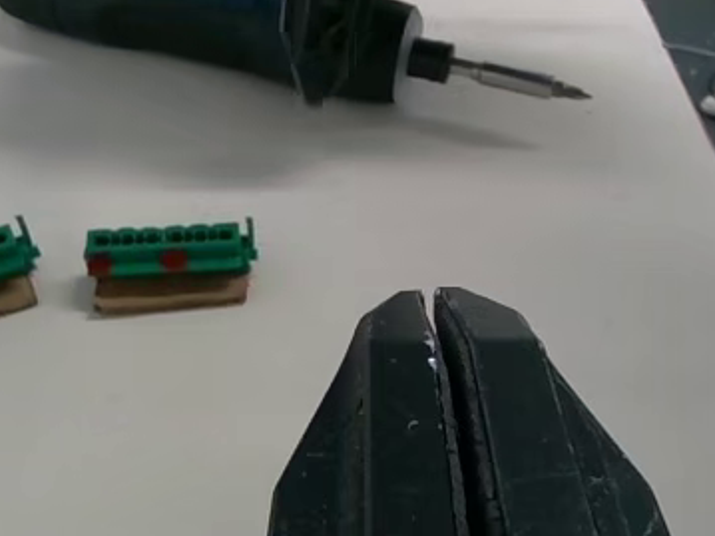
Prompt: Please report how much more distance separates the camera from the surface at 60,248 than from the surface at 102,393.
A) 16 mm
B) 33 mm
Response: B) 33 mm

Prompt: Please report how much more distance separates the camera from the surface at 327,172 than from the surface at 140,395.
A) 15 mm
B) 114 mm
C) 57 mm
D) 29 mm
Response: C) 57 mm

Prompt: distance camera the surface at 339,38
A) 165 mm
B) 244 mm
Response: B) 244 mm

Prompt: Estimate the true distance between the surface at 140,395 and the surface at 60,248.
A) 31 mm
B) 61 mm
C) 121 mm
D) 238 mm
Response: B) 61 mm

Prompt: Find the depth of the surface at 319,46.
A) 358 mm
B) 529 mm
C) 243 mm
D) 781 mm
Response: C) 243 mm

